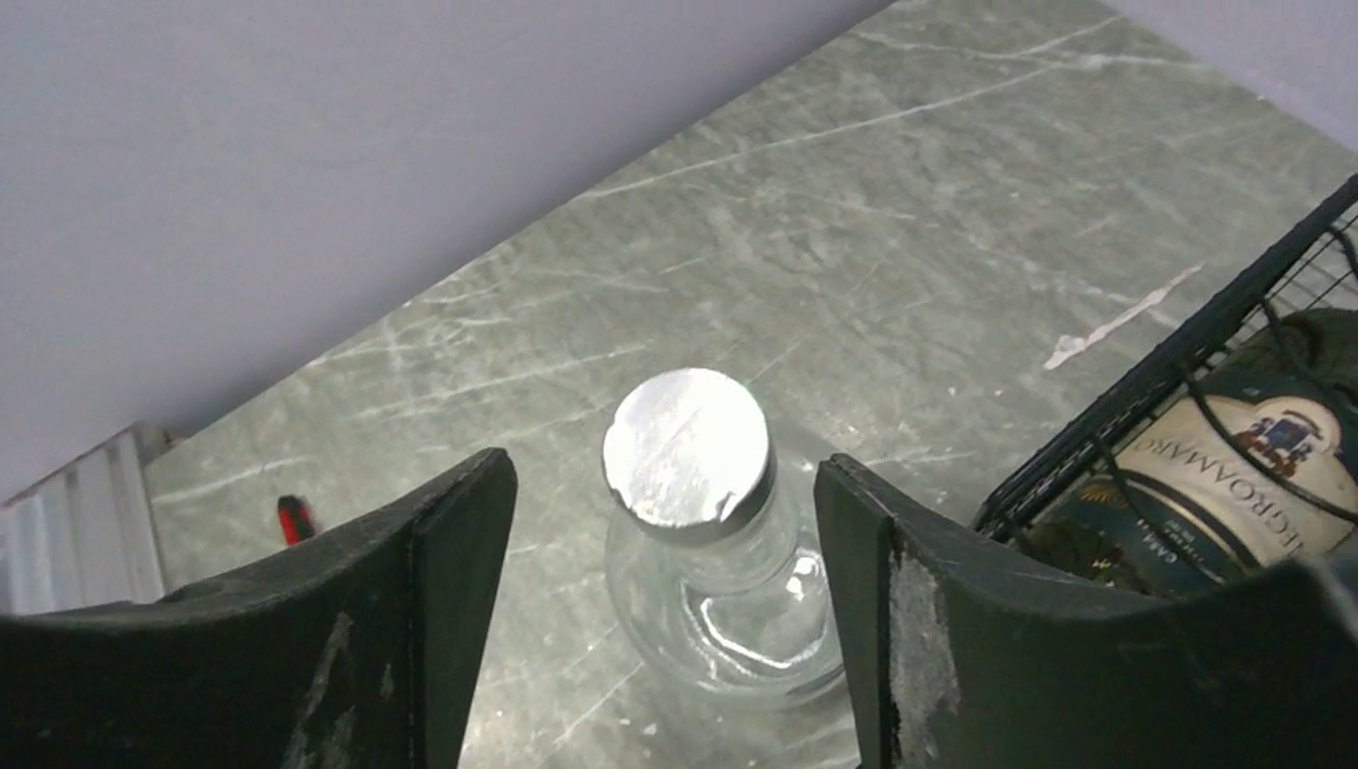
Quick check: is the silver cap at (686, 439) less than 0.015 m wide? no
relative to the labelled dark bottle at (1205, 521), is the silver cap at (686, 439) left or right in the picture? left
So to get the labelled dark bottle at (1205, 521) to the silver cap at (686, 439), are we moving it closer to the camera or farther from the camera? closer
